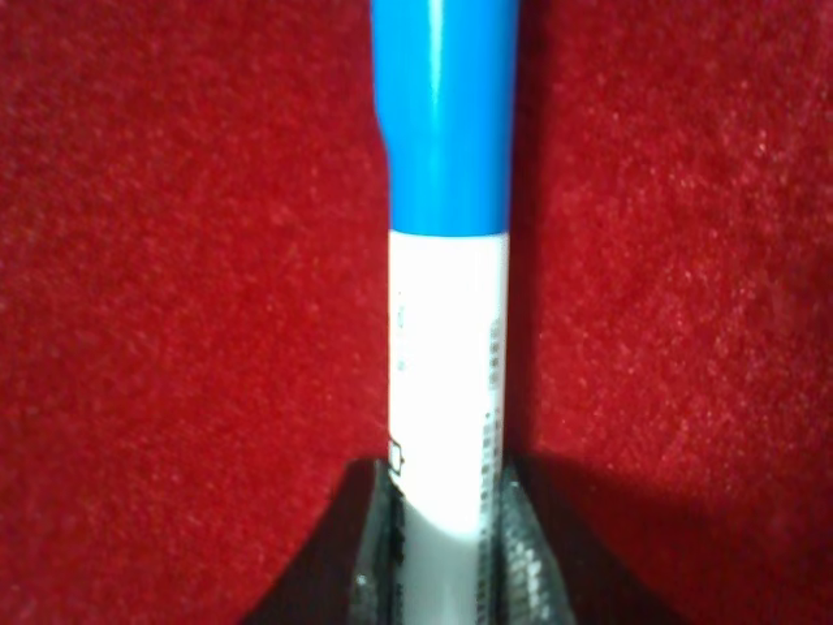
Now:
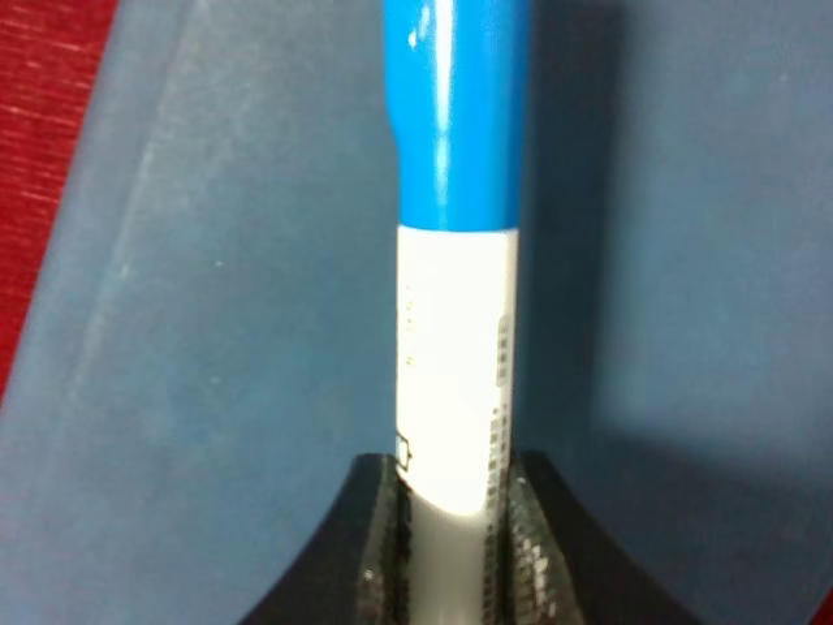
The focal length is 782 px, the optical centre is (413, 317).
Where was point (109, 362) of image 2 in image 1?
out of view
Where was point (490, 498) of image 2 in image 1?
moved
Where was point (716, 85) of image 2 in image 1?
out of view
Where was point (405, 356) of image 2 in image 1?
moved
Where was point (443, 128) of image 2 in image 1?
moved
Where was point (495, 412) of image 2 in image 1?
moved
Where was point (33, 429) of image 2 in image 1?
out of view
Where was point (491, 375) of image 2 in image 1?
moved
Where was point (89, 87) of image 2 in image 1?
out of view
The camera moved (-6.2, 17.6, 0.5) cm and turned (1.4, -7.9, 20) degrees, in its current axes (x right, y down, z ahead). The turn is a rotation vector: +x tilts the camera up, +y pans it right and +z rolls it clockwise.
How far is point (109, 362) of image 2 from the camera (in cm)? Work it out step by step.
Same point in image 1: out of view, so can't triangulate
Estimated depth ≈ 14.5 cm
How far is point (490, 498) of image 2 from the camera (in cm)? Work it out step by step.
Same point in image 1: it moved, so can't triangulate
Estimated depth ≈ 10.2 cm
